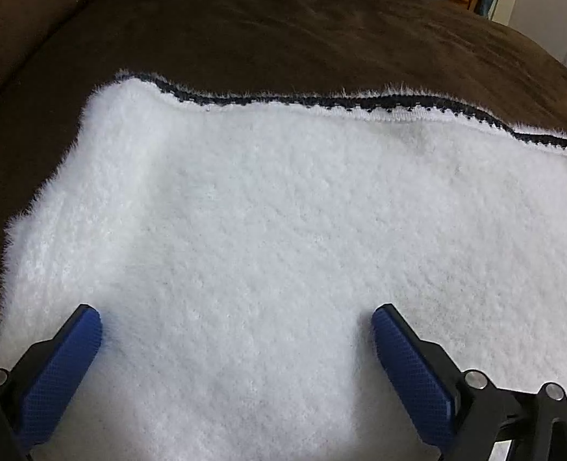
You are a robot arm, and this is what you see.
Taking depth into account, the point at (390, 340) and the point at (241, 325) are 49 millimetres apart.
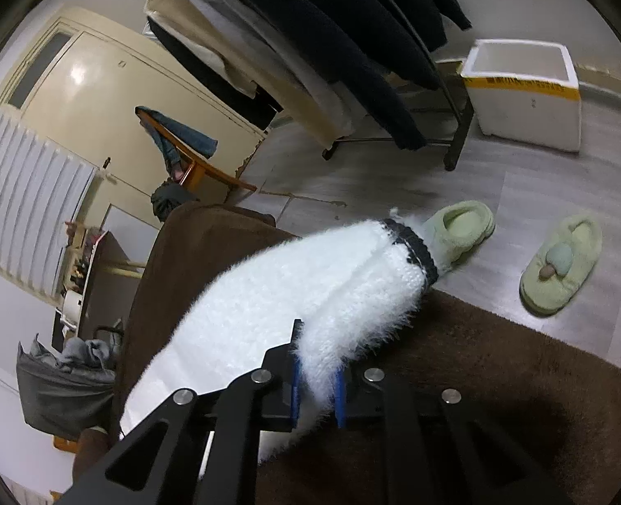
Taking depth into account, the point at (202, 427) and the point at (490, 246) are 576 millimetres apart.
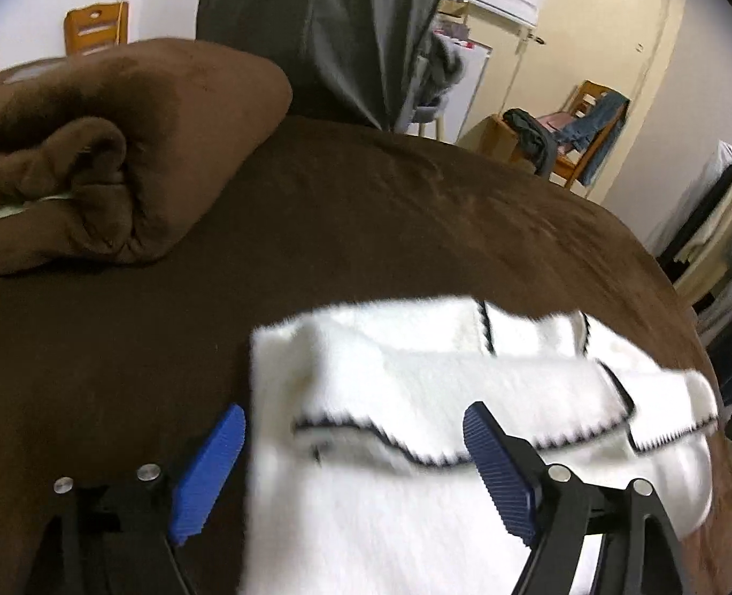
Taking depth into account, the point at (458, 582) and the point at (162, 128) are 367 millimetres apart.
